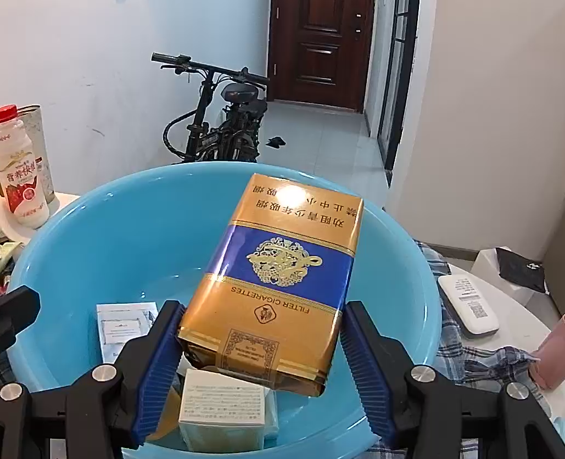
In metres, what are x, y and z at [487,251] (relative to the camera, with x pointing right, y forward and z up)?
(0.997, 1.416, -0.110)

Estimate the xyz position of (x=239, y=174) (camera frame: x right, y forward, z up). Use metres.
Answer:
(-0.044, 0.340, 0.056)

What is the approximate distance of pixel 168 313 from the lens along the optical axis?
0.104m

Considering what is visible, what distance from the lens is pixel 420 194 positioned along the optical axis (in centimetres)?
148.8

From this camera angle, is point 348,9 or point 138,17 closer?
point 138,17

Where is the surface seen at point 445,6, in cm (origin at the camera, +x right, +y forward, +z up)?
(66.3, 100.5, 87.1)

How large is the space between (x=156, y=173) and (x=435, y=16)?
4.260 feet

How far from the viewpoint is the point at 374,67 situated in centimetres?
322.2

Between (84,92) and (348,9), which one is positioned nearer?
(84,92)

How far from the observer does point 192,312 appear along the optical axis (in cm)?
10.7

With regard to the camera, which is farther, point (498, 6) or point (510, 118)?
point (510, 118)

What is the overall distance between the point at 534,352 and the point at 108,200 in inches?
19.27

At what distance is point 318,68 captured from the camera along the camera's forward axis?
11.769 feet

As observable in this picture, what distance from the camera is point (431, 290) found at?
0.211 m

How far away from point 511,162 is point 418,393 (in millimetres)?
1635

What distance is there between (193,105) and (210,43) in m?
0.477

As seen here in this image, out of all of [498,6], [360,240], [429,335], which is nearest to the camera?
[429,335]

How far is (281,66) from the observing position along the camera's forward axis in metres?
3.639

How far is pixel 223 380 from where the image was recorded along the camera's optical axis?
0.196 meters

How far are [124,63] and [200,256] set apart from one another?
1256 millimetres

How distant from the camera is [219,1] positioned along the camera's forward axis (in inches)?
76.63

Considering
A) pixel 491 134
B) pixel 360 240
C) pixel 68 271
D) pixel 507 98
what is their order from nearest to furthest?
pixel 68 271
pixel 360 240
pixel 507 98
pixel 491 134

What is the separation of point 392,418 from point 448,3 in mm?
1463
